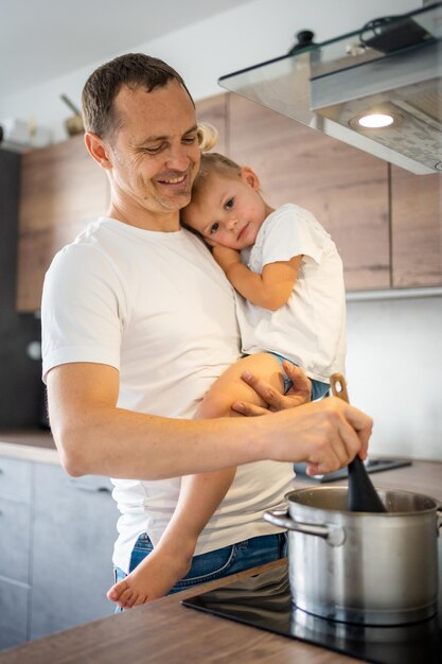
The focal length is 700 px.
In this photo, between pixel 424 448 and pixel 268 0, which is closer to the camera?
pixel 424 448

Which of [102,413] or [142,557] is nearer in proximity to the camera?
[102,413]

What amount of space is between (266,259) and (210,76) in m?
2.00

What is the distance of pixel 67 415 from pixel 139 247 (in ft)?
1.24

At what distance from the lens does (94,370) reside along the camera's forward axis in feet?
3.31

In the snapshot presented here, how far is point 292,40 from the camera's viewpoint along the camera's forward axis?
9.25 feet

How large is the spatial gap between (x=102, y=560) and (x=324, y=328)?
4.90 ft

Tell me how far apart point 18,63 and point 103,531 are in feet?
7.99

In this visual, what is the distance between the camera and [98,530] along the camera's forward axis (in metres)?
2.50

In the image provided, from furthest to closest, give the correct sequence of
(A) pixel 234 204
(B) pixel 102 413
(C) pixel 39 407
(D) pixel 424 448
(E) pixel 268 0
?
(C) pixel 39 407 > (E) pixel 268 0 > (D) pixel 424 448 > (A) pixel 234 204 > (B) pixel 102 413

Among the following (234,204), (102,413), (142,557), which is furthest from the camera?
(234,204)

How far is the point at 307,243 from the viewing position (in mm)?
1389

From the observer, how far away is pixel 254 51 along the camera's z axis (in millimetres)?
2967

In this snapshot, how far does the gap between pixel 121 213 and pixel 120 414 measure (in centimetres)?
47

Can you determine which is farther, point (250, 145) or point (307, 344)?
point (250, 145)

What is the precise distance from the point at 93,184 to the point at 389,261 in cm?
145

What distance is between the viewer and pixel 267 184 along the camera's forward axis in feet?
8.08

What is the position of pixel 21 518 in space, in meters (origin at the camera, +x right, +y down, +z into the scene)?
(-0.80, 0.75, 2.82)

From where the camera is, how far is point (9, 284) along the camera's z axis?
338 cm

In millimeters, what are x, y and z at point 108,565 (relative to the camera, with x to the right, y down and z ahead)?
(-391, 814, 2445)

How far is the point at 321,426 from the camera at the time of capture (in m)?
0.86

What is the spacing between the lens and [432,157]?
1229mm

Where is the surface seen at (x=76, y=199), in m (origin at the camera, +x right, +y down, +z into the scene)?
(-0.64, -0.59, 3.12)
